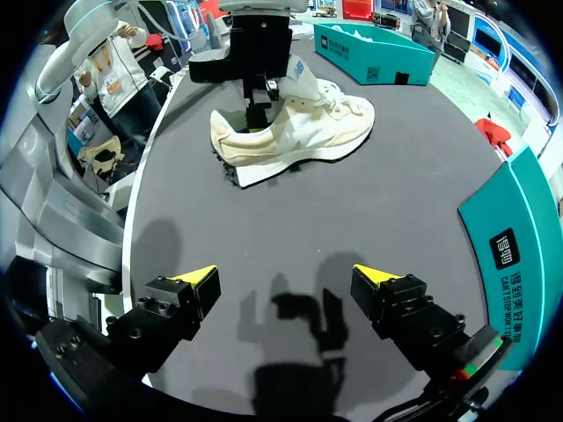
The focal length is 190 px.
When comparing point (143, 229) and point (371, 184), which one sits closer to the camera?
point (371, 184)

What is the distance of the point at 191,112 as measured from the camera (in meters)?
0.461

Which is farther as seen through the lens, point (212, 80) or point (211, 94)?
point (211, 94)

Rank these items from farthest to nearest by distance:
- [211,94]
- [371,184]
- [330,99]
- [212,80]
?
1. [211,94]
2. [371,184]
3. [330,99]
4. [212,80]

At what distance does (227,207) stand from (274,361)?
0.783ft

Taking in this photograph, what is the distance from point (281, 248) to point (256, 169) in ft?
0.399

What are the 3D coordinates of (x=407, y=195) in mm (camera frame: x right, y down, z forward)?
(198, -12, 250)

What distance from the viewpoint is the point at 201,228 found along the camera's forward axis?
10.84 inches

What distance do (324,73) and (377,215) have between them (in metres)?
0.471

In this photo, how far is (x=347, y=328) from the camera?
0.182 metres

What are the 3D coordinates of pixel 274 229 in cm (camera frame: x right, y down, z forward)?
(-1.2, 3.6, 25.8)

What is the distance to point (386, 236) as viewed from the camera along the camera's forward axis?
228 millimetres

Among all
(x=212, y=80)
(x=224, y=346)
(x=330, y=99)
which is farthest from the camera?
(x=330, y=99)

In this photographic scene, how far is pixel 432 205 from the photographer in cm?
23.5

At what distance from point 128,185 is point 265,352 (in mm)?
958

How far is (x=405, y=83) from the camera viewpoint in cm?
40.5

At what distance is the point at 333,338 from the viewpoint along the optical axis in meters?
0.179

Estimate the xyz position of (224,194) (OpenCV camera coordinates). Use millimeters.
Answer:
(-97, -14, 298)

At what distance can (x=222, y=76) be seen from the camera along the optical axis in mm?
161

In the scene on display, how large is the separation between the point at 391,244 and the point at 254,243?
192mm

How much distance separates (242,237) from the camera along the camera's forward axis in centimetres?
25.9

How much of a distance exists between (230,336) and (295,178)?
25.3 cm
